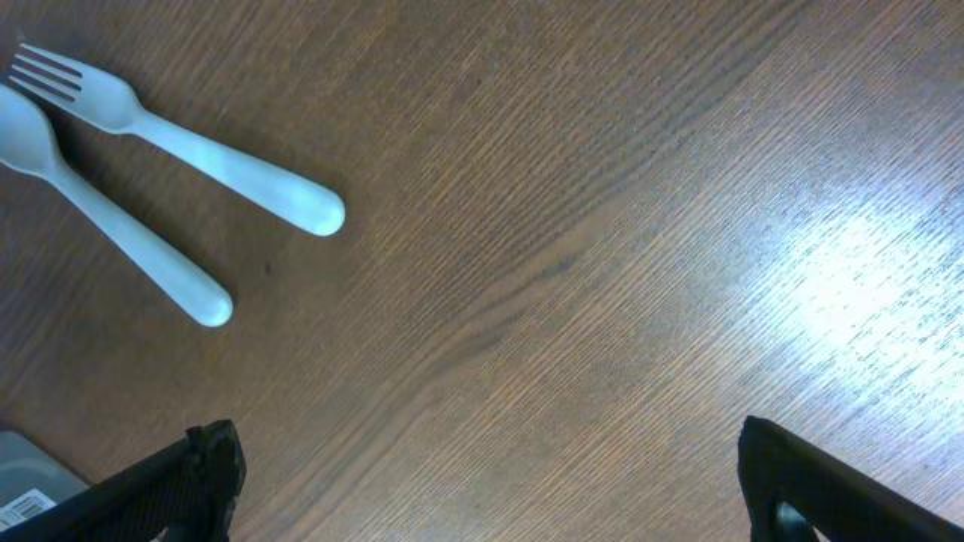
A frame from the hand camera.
Give the vertical distance between the gripper's pointing direction and the fork at 101,103 in the hand-mounted camera view. A rough figure will do.

Up by 5 centimetres

Along the direction of approach, how far does the fork at 101,103 lie ahead of the tips? A rough figure will do.

16 centimetres

To point the jaws dead-on at the pale plastic spoon at 27,143, how much should they move horizontally and vertically in the end effector's frame? A rough figure will do.

Left by 21 centimetres, up by 3 centimetres

How far is the pale plastic spoon at 27,143 in front of your fingers, counting only the direction they point? A rough figure will do.

16 centimetres

